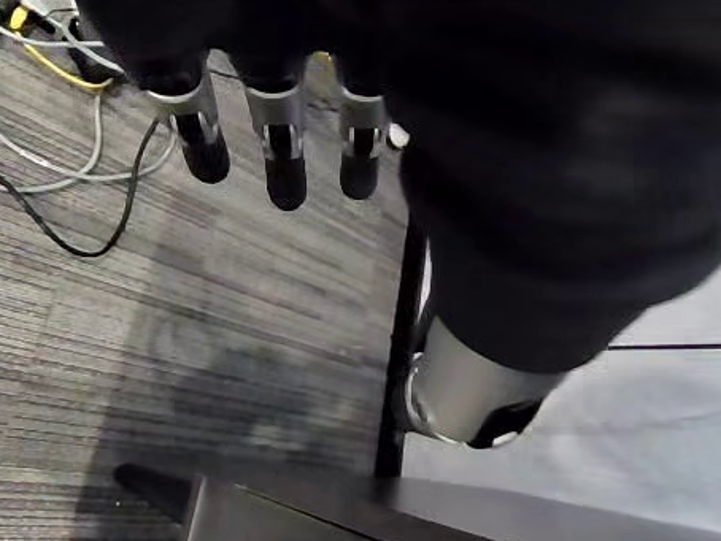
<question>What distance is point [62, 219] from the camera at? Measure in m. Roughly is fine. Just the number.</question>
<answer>0.53</answer>
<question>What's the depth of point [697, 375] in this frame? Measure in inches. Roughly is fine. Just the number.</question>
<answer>22</answer>
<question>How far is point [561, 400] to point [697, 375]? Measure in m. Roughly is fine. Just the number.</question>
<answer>0.16</answer>
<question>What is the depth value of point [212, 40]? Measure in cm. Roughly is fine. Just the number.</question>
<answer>8</answer>
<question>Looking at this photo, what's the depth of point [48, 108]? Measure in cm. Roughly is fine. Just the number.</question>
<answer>54</answer>
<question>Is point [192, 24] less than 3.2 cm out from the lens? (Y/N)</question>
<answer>N</answer>
